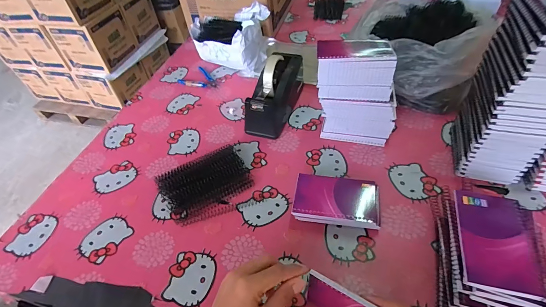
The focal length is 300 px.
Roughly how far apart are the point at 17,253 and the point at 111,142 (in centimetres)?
27.6

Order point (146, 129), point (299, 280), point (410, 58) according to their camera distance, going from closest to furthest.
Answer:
1. point (299, 280)
2. point (410, 58)
3. point (146, 129)

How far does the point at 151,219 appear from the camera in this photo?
1.750 feet

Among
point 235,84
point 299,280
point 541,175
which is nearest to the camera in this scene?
point 299,280

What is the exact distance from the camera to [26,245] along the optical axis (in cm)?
51.9

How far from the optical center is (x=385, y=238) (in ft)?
1.543

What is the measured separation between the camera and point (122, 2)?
199.7 cm

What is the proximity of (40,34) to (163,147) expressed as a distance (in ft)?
6.120

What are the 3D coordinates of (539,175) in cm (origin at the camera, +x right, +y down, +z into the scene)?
(43.0, 3.5, 48.2)

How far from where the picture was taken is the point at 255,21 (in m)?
0.782

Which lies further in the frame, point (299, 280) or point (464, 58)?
point (464, 58)

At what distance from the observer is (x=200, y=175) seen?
0.555m

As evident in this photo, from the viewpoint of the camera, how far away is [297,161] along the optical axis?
0.598 meters

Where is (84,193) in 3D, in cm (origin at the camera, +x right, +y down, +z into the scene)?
(-37.2, 7.9, 59.1)

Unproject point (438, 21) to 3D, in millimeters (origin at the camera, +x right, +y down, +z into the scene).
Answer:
(360, -287, 649)

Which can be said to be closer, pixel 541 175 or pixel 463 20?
pixel 541 175

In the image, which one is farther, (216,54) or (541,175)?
(216,54)

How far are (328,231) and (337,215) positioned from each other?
3.4 cm

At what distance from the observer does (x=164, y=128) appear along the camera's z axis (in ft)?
2.337

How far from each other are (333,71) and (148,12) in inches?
85.72

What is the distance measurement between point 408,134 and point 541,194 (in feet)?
0.768

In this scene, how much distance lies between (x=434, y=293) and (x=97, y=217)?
56.6cm

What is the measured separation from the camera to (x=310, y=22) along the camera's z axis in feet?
3.416
